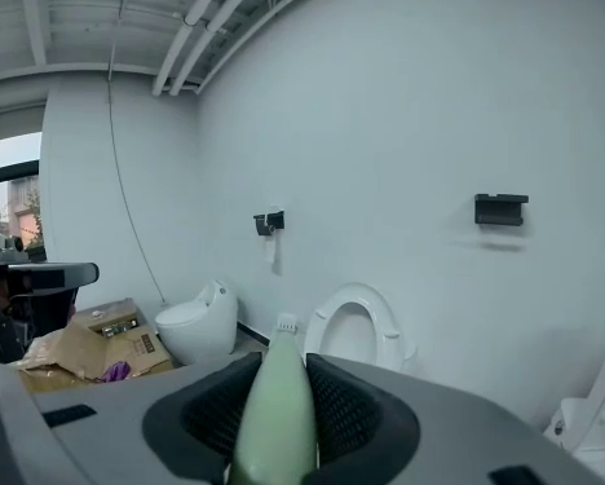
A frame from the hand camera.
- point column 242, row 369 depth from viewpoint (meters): 0.082
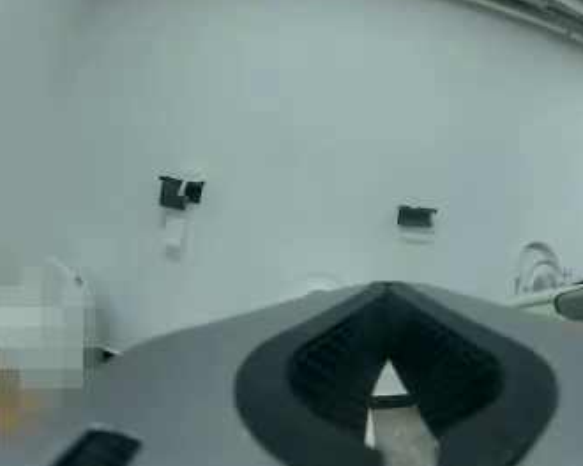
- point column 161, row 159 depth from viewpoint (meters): 1.371
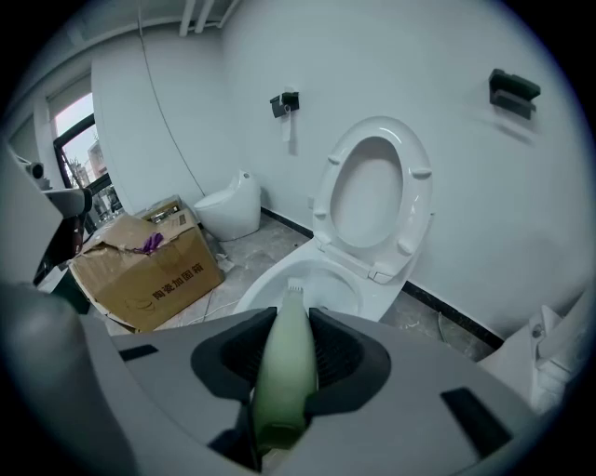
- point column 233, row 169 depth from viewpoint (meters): 1.606
